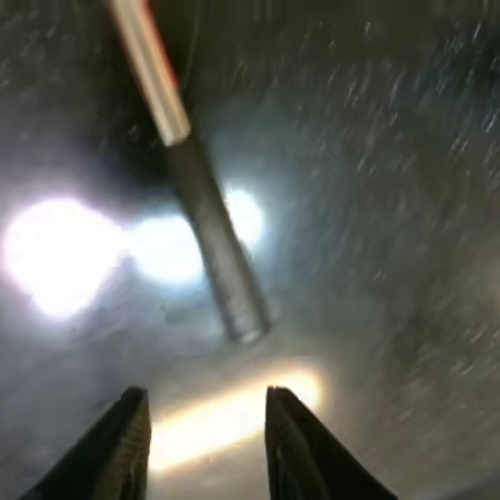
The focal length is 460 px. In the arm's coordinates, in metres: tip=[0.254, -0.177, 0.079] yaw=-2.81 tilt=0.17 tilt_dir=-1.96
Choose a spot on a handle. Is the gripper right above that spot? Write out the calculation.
Handle: pixel (209, 228)
Where the gripper would land: (188, 262)
Offset right in the image ≈ 0.008 m
Offset up in the image ≈ 0.013 m
Image right, in the arm's axes = (cos(yaw), sin(yaw)) = (cos(-2.81), sin(-2.81)) = (-0.946, -0.326)
Image up, in the arm's axes = (-sin(yaw), cos(yaw)) = (0.326, -0.946)
Move = offset right × image right + offset up × image up = 0.008 × (-0.946, -0.326) + 0.013 × (0.326, -0.946) = (-0.003, -0.015) m
Target = tip + move = (0.254, -0.177) + (-0.003, -0.015) = (0.251, -0.192) m
Distance to move = √((-0.003)² + (-0.015)²) = 0.015 m
Lined up (within 0.02 m)? 0.015 < 0.02, so yes
